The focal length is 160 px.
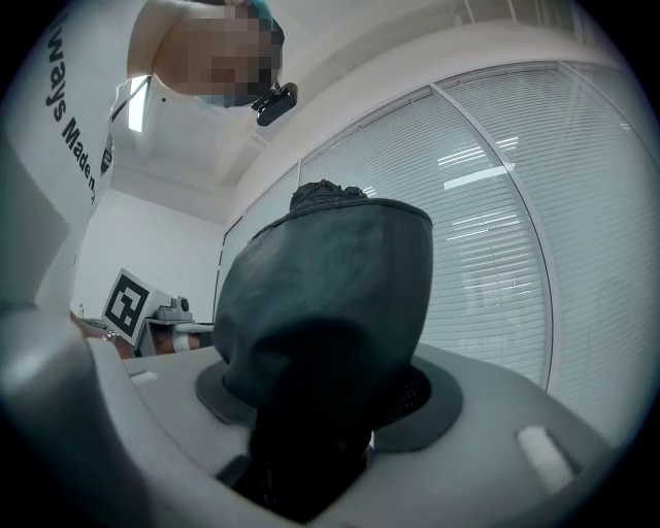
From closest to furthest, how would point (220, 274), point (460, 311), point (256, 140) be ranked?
point (460, 311), point (256, 140), point (220, 274)

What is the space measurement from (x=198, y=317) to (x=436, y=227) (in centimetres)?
324.6

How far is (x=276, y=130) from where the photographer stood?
1.883 m

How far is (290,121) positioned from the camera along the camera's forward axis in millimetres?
1762

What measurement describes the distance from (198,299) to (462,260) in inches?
127.97

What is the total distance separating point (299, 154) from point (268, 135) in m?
1.330

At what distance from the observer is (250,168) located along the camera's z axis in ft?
7.850

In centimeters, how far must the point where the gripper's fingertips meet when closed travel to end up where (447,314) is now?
54.8

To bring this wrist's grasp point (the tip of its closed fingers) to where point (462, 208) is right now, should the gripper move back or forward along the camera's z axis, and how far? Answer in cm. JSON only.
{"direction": "forward", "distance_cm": 35.8}

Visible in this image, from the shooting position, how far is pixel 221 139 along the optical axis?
176.5 cm

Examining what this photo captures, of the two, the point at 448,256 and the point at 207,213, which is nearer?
the point at 448,256

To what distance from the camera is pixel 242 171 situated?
2.523 metres

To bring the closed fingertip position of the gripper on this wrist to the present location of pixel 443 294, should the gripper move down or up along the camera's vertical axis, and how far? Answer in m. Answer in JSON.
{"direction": "down", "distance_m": 0.062}

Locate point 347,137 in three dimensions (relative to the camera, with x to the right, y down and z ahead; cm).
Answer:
(12.2, -91.2, 96.4)

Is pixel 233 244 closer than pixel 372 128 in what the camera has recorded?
No

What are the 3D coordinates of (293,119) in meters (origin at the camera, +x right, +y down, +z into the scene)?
(-0.522, -2.018, 1.717)

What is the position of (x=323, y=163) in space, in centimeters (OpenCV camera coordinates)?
(-5.3, -74.2, 106.2)

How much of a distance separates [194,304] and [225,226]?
1545 mm

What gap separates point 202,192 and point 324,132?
9.038ft

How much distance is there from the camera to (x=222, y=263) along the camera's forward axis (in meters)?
2.299

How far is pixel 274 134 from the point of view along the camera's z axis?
1.943 metres

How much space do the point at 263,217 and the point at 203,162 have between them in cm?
219.8

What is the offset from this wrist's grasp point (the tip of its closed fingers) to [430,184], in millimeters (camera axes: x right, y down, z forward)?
(434, -384, 451)

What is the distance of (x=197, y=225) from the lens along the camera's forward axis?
2305 millimetres

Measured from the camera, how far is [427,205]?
21.89 inches

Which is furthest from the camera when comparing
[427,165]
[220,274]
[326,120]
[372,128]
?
[220,274]

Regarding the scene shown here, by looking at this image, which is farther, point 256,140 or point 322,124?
point 256,140
